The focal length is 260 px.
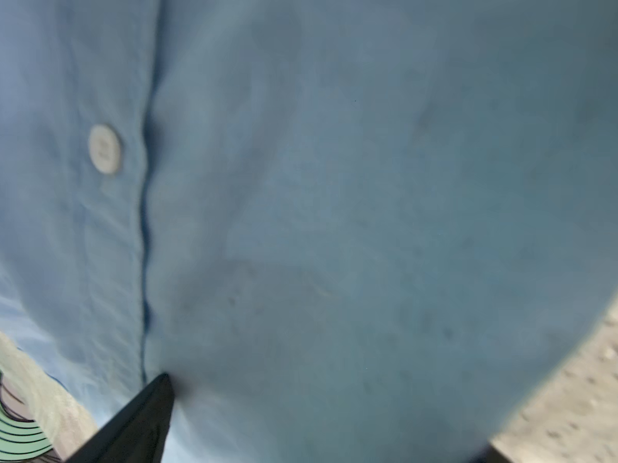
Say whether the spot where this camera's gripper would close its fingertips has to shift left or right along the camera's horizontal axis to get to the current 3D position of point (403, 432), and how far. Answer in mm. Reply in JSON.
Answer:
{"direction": "right", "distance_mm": 32}

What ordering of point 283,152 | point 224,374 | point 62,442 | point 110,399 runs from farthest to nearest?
point 62,442 > point 110,399 > point 224,374 > point 283,152

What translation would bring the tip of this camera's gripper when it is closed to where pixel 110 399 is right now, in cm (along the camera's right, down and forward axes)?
(-7.6, 1.6, 1.1)

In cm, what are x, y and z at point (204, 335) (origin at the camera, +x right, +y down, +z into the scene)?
(-3.1, 2.9, 7.3)

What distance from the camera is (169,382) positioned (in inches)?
3.35

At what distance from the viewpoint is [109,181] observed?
6.5cm

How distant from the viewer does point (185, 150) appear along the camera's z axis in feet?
0.191

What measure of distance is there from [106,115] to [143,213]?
2.4 cm

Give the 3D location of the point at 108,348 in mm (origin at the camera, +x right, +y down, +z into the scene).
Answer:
(-74, 40, 88)

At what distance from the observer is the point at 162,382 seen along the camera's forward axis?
0.081 meters

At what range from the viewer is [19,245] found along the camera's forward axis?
3.35 inches

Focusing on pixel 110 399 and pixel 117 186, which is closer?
pixel 117 186

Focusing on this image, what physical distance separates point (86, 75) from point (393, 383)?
0.326ft

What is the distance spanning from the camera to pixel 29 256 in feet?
0.281

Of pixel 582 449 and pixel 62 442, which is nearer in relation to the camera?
pixel 582 449

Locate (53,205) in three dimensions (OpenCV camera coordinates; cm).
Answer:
(-8.2, -0.8, 7.5)

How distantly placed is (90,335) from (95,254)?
3.7cm

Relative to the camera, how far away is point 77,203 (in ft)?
0.234

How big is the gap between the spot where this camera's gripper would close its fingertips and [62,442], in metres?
0.477

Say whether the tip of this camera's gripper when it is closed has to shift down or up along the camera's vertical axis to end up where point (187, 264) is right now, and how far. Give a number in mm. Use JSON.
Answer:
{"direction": "up", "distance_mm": 45}

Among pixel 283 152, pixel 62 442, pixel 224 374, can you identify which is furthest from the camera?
pixel 62 442

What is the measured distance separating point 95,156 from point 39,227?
4.3cm

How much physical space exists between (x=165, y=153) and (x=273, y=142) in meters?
0.028

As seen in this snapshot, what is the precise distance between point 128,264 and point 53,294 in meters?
0.048

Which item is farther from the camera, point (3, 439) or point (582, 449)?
point (3, 439)

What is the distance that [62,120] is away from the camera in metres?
0.065

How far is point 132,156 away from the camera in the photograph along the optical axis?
61 millimetres
